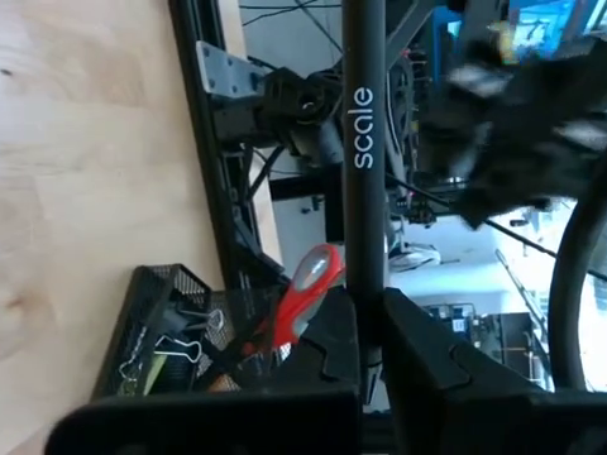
Compute the depth of the surface at [245, 144] in camera coordinates.
(1) 10 inches
(2) 29 inches
(3) 48 inches
(4) 17 inches
=> 4
In this image, which is closer: the surface at [76, 400] or the surface at [540, 135]?
(1) the surface at [540, 135]
(2) the surface at [76, 400]
=> 1
please estimate depth for the surface at [167, 84]
(1) 8 inches
(2) 16 inches
=> 2
